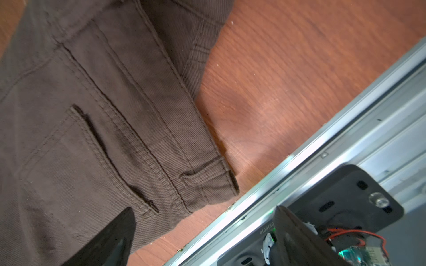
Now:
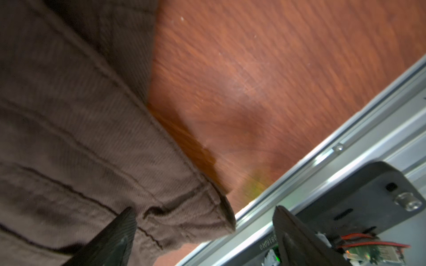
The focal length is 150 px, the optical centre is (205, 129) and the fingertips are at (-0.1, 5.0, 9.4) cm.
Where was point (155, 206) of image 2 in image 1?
[187, 170]
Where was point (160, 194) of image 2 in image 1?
[192, 160]
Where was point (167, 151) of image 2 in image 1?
[201, 130]
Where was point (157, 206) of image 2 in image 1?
[189, 170]
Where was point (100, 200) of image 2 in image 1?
[158, 158]
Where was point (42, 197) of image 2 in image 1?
[133, 147]
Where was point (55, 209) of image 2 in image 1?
[136, 157]
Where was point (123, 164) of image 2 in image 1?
[177, 135]
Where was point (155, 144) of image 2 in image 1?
[196, 125]
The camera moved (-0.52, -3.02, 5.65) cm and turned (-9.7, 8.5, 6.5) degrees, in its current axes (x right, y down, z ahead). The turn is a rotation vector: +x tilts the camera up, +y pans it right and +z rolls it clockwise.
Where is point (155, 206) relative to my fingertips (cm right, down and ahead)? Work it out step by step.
In image 1: (187, 170)
Lens distortion: small
Corrected for the turn = (187, 170) rotated by (9.7, -8.5, -6.5) degrees = (168, 147)
Parallax in y = 147 - 206 = -59 px
Pixels from centre = 147 - 129 = 18 px
Depth = (focal length * move down - pixels from centre * move ahead) / parallax = (150 * (-3.02) - 18 * 5.65) / (-59) = (-453 - 101.7) / (-59) = -554.7 / (-59) = 9.4 cm
Right of the camera: about -3.1 cm
Down from the camera: about 4.5 cm
Offset = (right, down, depth) - fingertips = (-3.1, 4.5, 9.4) - (-0.1, 5.0, 9.4) = (-3.0, -0.5, 0.0) cm
Between the fingers? maybe
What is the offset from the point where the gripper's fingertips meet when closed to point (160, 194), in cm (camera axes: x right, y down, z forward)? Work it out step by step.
In image 1: (192, 160)
Lens distortion: small
Corrected for the turn = (192, 160) rotated by (9.7, -8.5, -6.5) degrees = (172, 137)
Parallax in y = 137 - 194 = -57 px
Pixels from centre = 137 - 129 = 8 px
Depth = (focal length * move down - pixels from centre * move ahead) / parallax = (150 * (-3.02) - 8 * 5.65) / (-57) = (-453 - 45.2) / (-57) = -498.2 / (-57) = 8.7 cm
Right of the camera: about -2.6 cm
Down from the camera: about 3.6 cm
Offset = (right, down, depth) - fingertips = (-2.6, 3.6, 8.7) - (-0.1, 5.0, 9.4) = (-2.5, -1.4, -0.7) cm
Between the fingers? maybe
